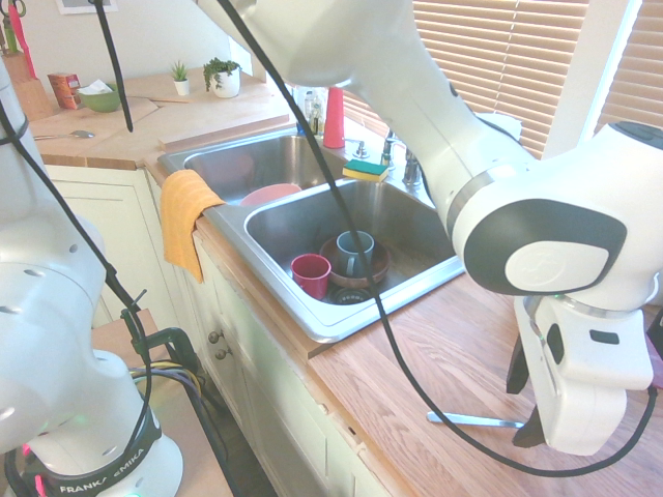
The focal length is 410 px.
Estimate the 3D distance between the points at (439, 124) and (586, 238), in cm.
15.1
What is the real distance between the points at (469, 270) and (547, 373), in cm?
15.3
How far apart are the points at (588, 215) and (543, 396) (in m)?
0.191
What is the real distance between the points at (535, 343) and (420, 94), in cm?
27.5
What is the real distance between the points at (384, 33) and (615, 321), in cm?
28.9
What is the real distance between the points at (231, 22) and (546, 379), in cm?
38.4
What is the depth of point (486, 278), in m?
0.303
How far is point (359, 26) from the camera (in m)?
0.209
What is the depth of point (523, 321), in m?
0.464
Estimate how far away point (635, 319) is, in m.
0.337
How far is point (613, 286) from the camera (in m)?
0.318
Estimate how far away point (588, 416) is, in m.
0.325
